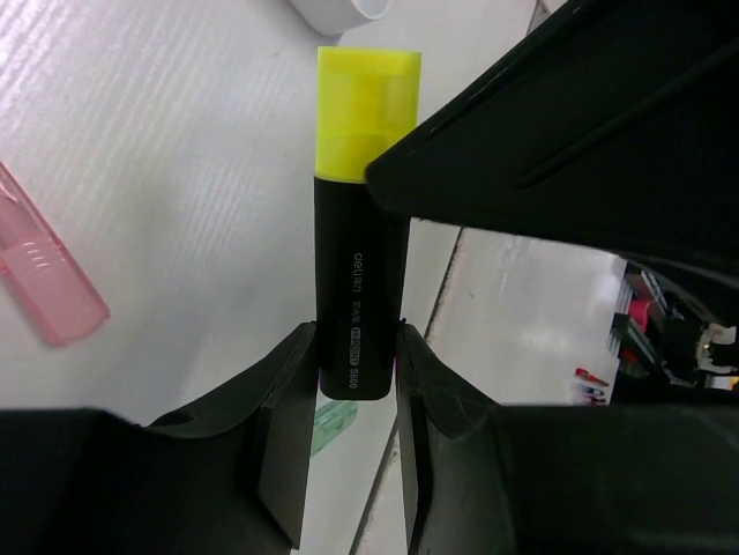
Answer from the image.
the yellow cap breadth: 1.0in
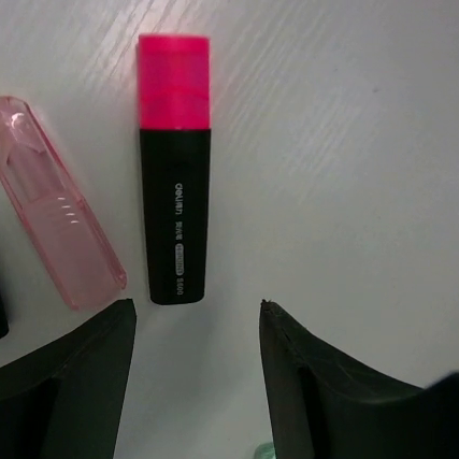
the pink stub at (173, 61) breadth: 1.0in
